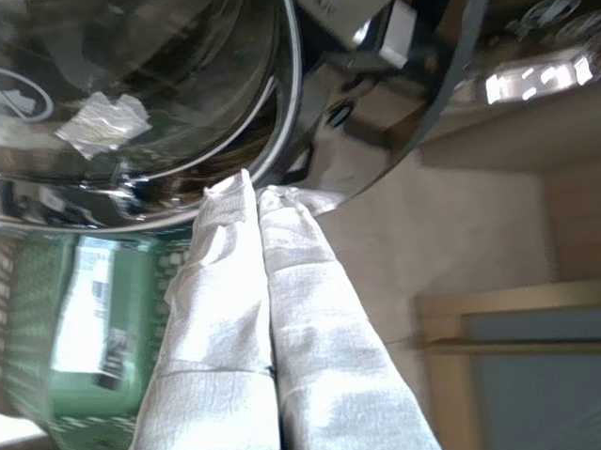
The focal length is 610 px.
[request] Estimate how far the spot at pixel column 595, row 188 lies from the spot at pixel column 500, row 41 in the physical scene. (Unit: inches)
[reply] Best guess: 32.0 inches.
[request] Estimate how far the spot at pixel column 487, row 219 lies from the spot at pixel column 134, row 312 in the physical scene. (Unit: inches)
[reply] Best guess: 37.5 inches.
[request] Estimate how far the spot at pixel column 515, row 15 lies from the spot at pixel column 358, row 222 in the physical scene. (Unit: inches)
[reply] Best guess: 24.6 inches.
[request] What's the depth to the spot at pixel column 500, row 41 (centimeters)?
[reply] It's roughly 80.7 centimeters from the lens.
